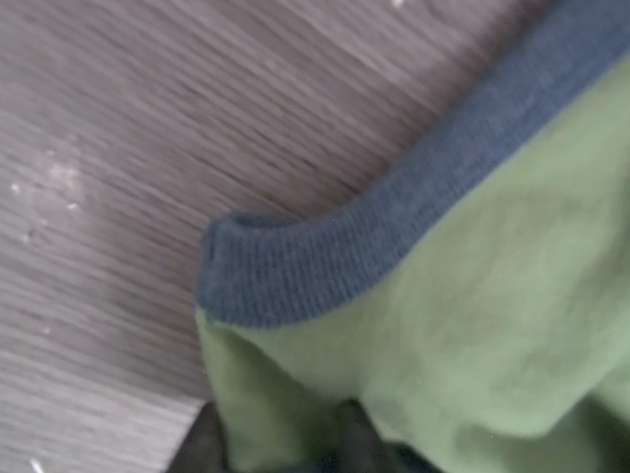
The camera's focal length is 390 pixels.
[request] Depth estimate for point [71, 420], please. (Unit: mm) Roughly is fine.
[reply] ~97 mm
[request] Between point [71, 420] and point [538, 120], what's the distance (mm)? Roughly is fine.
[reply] ~124 mm
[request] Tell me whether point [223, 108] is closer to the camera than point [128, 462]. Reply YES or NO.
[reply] YES
